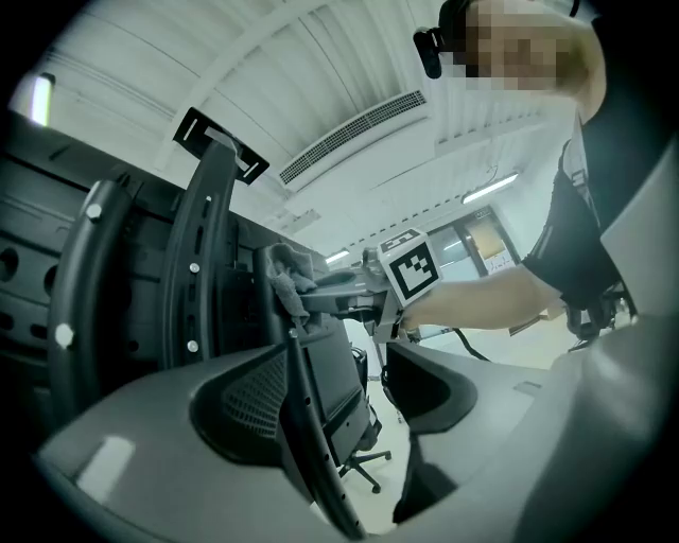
Q: What's the range from the camera to the cloth seen at (284, 279) (cm)? Leave out the unit.
A: 20.7
Q: Give me the depth of the surface at (256, 246). Answer in cm. Leave out the unit.
A: 38.8
Q: Relative to the surface at (438, 299), how far back does the surface at (276, 196) sit (cm)? Leave out the unit.
A: 159.2
Q: Is it the surface at (377, 223) or the surface at (237, 272) that's closer to the camera?
A: surface at (237, 272)
Q: Tell me how far into the scene the surface at (471, 217) sits, measured from the camera. Answer in cm. Leave out the unit.
A: 295.3
